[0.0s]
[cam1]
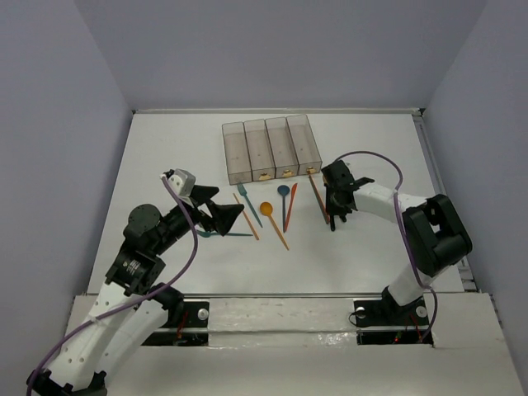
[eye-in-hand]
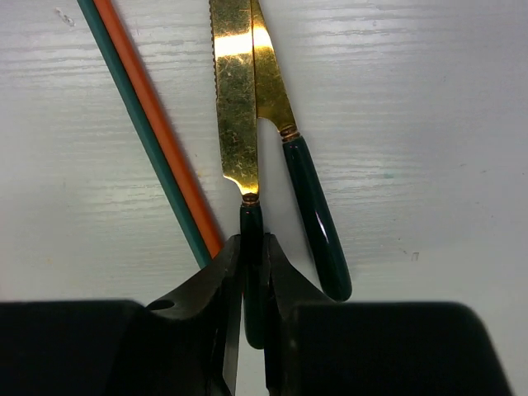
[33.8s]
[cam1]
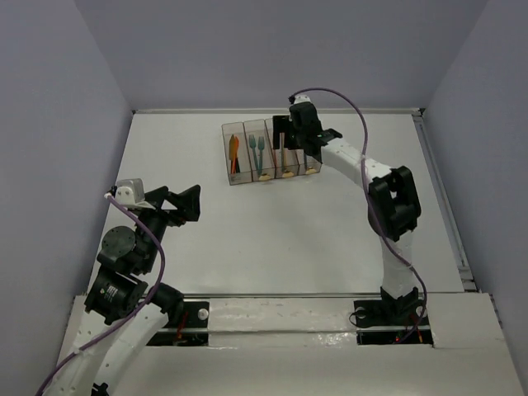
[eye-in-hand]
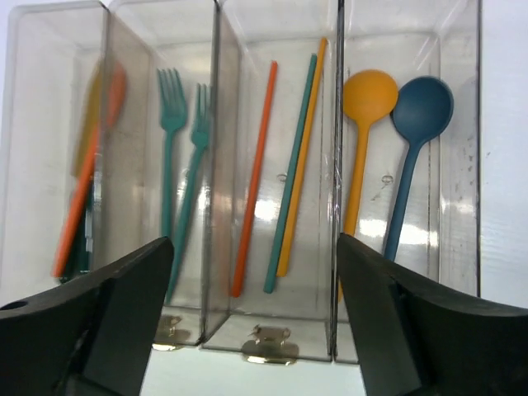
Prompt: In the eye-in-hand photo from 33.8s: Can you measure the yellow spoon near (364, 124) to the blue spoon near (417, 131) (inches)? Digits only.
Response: 1.4

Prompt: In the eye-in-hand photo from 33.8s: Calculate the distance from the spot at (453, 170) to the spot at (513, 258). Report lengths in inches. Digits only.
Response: 2.9

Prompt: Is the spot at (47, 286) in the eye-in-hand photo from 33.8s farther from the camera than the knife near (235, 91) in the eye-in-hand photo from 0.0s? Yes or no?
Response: Yes.

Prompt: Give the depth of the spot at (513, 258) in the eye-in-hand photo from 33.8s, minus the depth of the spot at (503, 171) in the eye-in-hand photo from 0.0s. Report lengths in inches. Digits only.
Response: 3.5

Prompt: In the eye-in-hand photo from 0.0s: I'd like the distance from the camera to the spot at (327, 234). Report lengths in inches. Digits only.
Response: 5.7

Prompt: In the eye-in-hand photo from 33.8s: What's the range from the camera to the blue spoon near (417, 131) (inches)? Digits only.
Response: 9.0

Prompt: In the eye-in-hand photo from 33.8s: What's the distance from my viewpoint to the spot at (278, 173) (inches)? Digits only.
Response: 10.1

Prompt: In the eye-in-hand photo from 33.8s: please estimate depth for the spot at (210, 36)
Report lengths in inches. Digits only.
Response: 10.3

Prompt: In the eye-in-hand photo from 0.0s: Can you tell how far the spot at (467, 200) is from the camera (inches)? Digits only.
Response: 5.7

